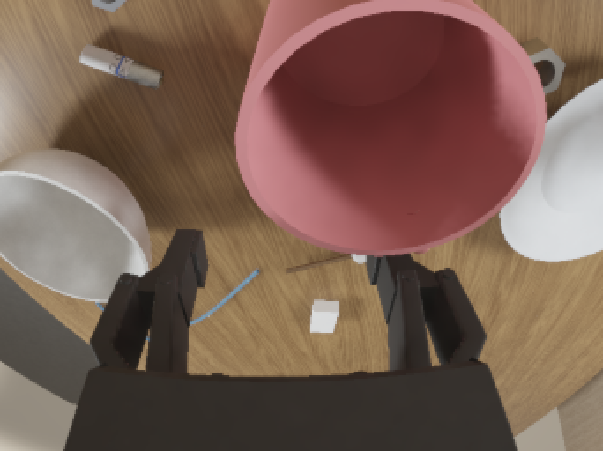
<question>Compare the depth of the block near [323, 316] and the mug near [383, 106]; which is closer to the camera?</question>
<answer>It's the mug.</answer>
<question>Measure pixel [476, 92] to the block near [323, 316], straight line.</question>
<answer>Somewhere around 0.247 m.</answer>
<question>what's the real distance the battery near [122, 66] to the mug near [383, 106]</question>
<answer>Close to 0.131 m.</answer>
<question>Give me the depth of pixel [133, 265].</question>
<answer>The camera is 0.256 m from pixel [133, 265].</answer>
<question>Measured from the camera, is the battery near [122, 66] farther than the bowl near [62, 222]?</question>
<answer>no</answer>
